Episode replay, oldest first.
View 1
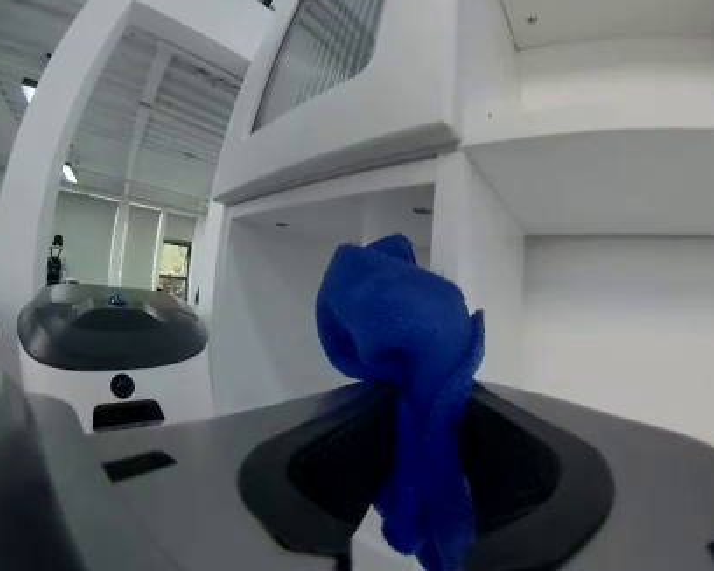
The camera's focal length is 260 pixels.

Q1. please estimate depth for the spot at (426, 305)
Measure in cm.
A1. 9.7 cm.

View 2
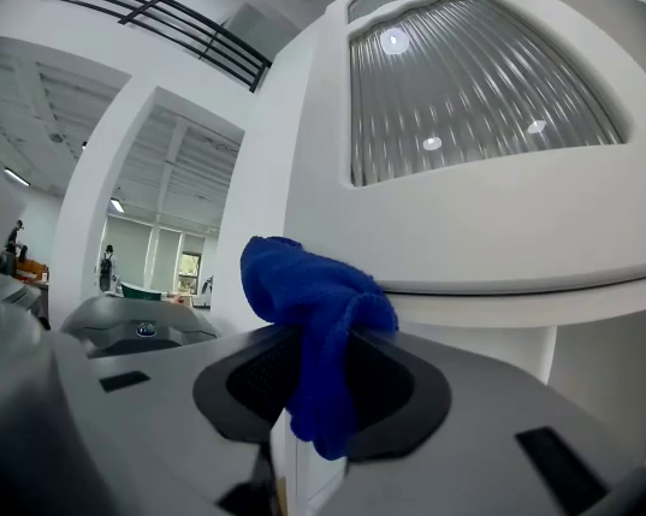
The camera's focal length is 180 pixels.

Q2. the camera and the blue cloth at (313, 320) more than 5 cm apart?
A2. Yes.

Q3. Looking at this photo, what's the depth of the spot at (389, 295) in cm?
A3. 9.8 cm.

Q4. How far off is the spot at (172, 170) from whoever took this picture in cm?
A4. 192.2 cm.

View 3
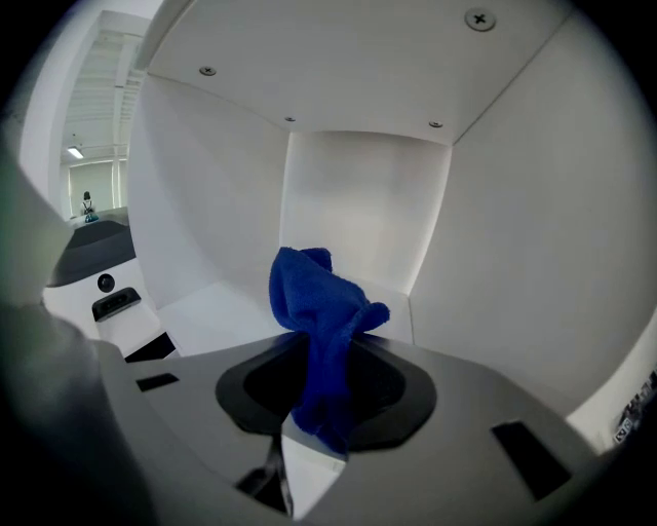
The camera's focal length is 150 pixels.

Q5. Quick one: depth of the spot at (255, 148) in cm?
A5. 17.8 cm.

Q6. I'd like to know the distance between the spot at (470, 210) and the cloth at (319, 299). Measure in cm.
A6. 13.7 cm.

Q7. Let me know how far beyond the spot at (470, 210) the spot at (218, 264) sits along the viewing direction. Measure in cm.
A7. 8.9 cm.

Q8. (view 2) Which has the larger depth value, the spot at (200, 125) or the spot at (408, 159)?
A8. The spot at (200, 125).

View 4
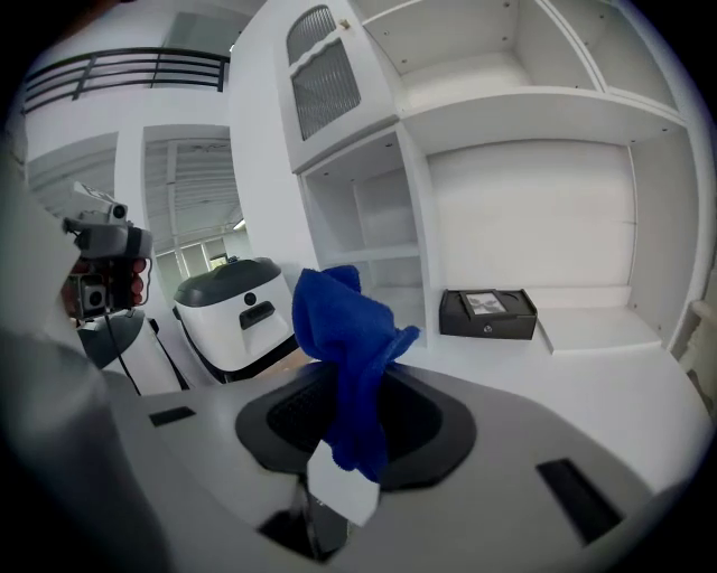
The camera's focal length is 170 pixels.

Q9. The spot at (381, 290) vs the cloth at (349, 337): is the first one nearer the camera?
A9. No.

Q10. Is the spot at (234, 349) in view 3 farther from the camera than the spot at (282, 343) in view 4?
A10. No.

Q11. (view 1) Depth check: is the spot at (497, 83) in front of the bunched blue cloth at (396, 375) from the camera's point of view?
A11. No.

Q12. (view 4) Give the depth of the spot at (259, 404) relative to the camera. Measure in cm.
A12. 5.2 cm.

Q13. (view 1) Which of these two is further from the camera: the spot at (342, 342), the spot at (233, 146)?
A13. The spot at (233, 146).

